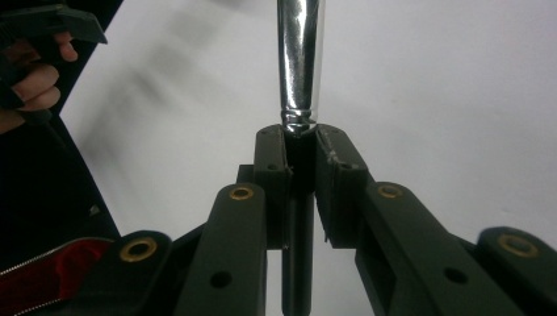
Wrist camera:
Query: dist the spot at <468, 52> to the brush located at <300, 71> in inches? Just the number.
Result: 5.2
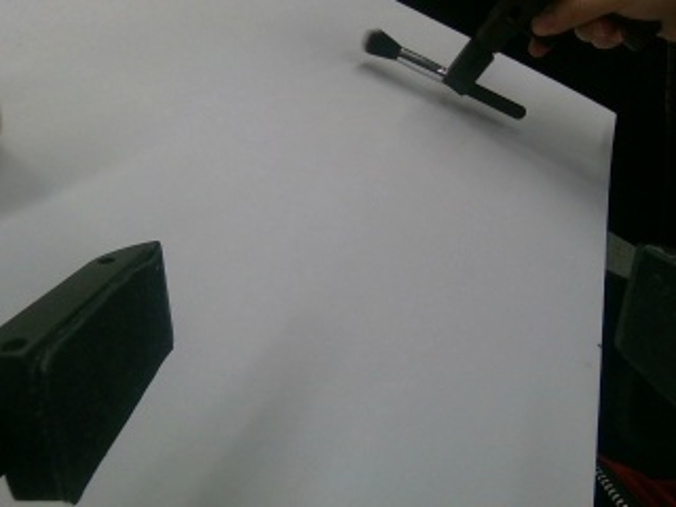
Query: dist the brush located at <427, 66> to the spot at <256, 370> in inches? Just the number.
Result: 12.4
